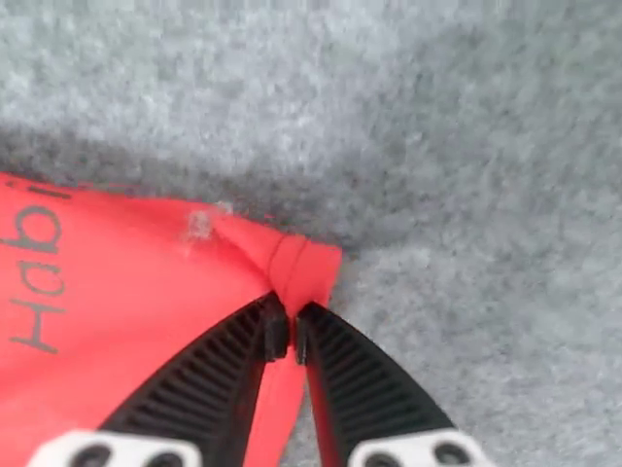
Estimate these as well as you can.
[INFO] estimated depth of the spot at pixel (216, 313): 14.6cm
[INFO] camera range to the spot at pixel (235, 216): 14.5cm
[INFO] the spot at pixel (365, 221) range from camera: 14.4cm
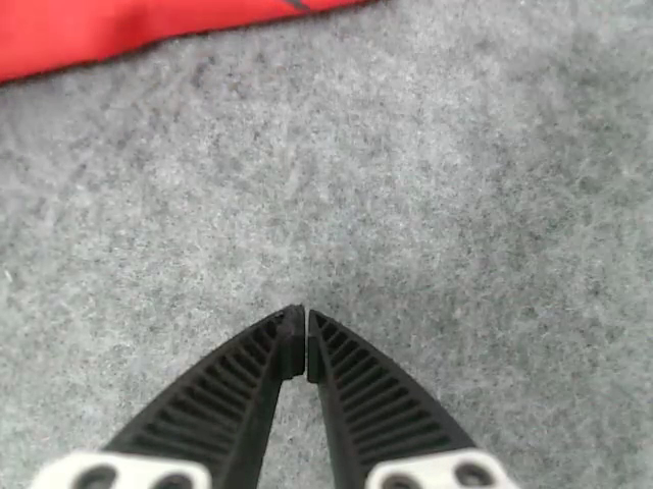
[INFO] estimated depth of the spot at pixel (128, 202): 17.9cm
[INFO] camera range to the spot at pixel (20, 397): 17.2cm
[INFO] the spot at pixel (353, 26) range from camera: 18.3cm
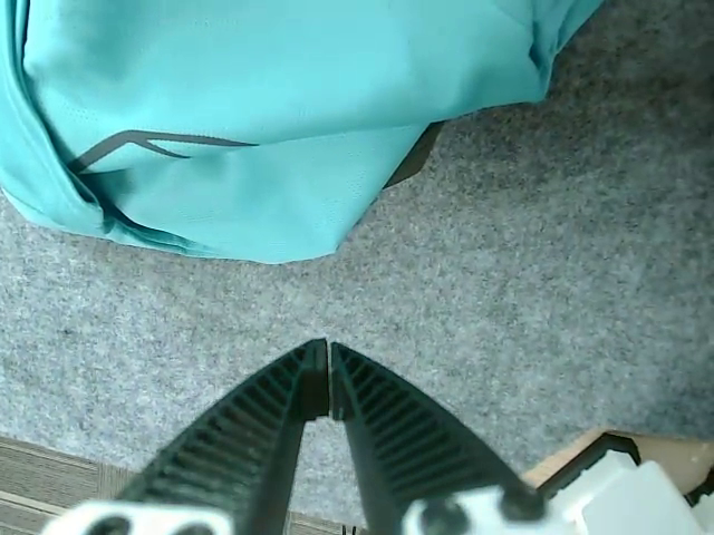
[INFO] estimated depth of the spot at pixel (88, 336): 26.5cm
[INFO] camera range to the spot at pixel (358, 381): 11.9cm
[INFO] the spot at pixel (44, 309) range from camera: 26.5cm
